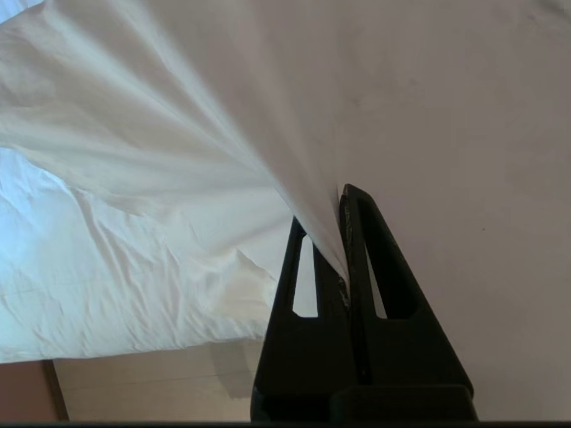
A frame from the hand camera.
1. What's the distance from my viewpoint to the spot at pixel (x=26, y=240)?
Options: 0.428m | 0.774m | 1.400m | 2.534m
0.774m
2. How far back from the lens is the spot at pixel (x=25, y=199)?
Options: 0.369m | 0.765m | 0.178m | 0.086m
0.765m
3. depth from camera for the spot at pixel (x=89, y=338)
Options: 1.529m | 1.063m | 0.739m
0.739m
4. Which is farther out, the spot at pixel (x=200, y=309) or the spot at pixel (x=94, y=350)?
Options: the spot at pixel (x=200, y=309) | the spot at pixel (x=94, y=350)
the spot at pixel (x=94, y=350)
5. How far into the scene is the spot at pixel (x=61, y=409), counting from the camera?
Options: 1.041m | 1.801m | 0.602m
1.801m
6. Find the depth of the spot at pixel (x=4, y=376).
Options: 1.652m | 3.388m
1.652m
